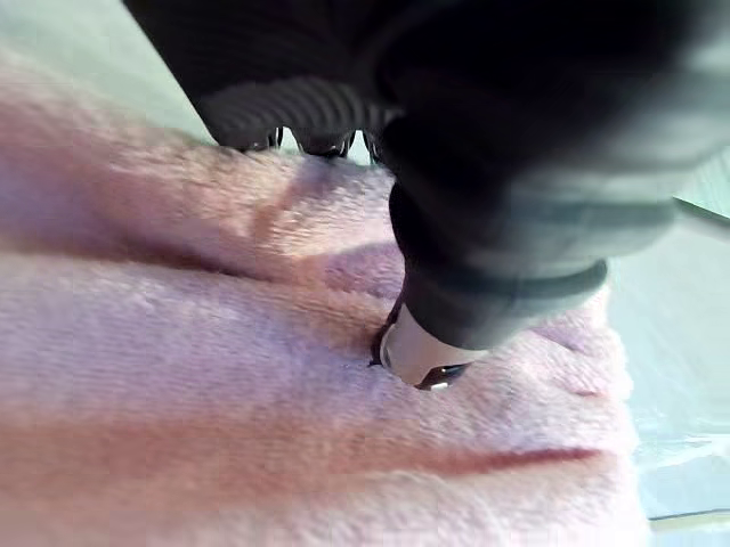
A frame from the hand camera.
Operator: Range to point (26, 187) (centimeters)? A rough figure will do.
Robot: Roughly 11 cm.
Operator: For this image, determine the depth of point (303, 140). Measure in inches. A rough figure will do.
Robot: Around 4 in.
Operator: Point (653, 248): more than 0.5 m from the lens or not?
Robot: no
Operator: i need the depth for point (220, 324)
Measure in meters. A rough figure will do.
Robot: The camera is 0.09 m from point (220, 324).
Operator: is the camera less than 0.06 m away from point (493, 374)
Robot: no
